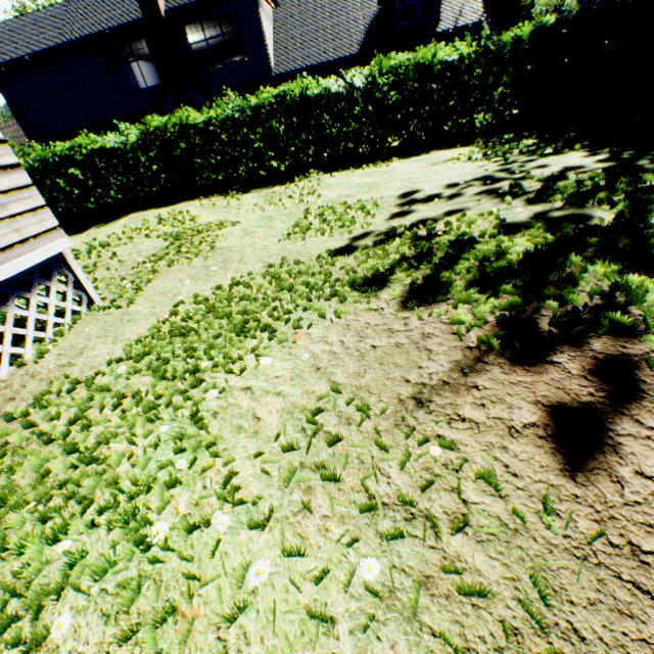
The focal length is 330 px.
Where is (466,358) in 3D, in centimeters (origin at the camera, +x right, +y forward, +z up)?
(95, 222, -21)

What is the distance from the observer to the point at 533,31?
28.0 feet

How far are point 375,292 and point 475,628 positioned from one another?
2474 millimetres

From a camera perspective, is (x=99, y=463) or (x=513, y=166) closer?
(x=99, y=463)

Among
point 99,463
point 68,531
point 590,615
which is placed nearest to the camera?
point 590,615

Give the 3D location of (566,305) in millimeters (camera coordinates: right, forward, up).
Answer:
(1775, 2422, 163)

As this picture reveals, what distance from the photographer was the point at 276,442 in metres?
1.92

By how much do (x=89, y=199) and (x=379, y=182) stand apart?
11086mm

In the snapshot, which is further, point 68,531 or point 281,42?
point 281,42

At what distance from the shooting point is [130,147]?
34.3ft

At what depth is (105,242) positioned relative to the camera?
714 centimetres

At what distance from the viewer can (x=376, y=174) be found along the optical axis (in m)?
7.77

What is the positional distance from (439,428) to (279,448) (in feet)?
2.97

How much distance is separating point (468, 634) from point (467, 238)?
10.9 ft

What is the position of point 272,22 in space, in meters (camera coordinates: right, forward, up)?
(-3.05, 18.27, 16.98)

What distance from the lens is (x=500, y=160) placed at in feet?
20.9

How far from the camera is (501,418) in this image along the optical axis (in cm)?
177

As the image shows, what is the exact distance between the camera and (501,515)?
136cm

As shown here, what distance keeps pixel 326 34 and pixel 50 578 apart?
75.0ft

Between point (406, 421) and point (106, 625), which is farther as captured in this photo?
point (406, 421)

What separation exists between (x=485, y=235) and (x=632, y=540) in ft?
10.1

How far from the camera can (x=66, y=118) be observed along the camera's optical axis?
19.2 metres

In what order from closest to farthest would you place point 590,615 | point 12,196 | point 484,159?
point 590,615 → point 12,196 → point 484,159
